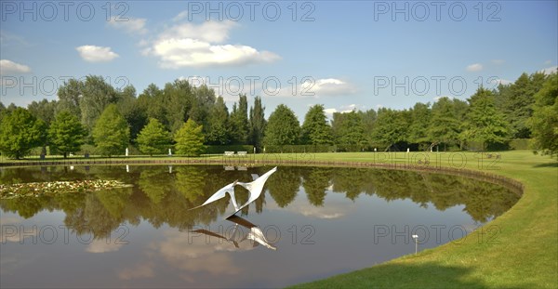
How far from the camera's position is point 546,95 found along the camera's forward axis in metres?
29.0

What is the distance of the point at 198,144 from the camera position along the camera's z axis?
5606cm

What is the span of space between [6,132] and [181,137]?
957 inches

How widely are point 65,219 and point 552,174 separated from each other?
29.4 meters

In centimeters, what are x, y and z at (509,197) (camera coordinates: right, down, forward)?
(1361, 314, 2167)

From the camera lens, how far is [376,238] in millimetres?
13703

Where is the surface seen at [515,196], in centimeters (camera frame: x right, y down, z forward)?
(1403, 309, 2172)

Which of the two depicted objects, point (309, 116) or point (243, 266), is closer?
point (243, 266)

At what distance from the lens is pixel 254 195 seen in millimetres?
16859

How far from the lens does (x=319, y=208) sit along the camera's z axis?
19562mm

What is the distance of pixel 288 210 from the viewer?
1912 cm

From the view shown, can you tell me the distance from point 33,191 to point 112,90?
5124 centimetres

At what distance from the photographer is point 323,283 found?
8031mm

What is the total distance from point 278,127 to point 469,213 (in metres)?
54.8

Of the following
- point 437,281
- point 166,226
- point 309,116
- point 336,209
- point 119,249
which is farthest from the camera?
point 309,116

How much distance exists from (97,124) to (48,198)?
37.4 m

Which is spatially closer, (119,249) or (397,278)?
(397,278)

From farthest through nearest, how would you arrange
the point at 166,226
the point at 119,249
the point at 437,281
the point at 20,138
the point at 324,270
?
the point at 20,138
the point at 166,226
the point at 119,249
the point at 324,270
the point at 437,281

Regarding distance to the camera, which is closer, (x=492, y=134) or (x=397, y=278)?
(x=397, y=278)

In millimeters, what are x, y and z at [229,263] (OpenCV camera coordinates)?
(-1467, 3510, 10805)

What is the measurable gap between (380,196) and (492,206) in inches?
250

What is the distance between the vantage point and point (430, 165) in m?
38.2

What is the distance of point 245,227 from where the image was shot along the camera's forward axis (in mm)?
15422
